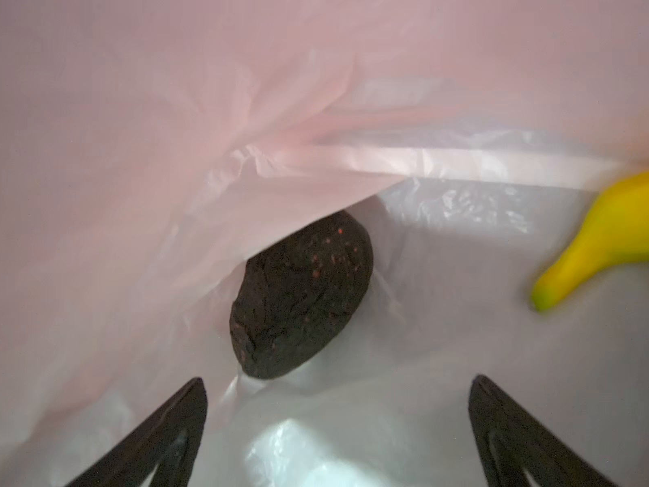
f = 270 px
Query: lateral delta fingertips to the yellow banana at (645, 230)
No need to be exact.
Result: Right by 11 cm.
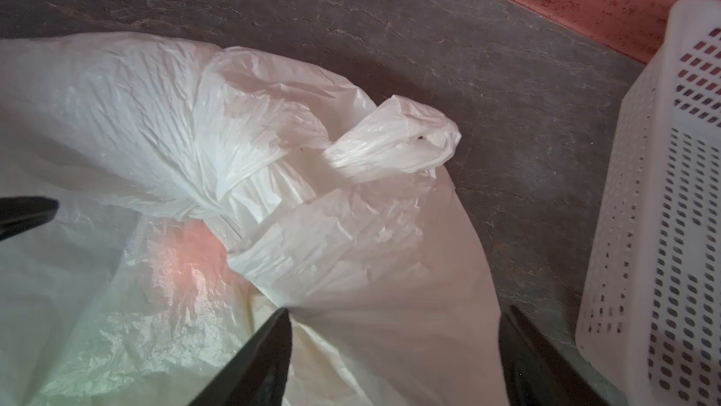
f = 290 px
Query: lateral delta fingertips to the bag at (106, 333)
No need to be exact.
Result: Left by 17 cm.
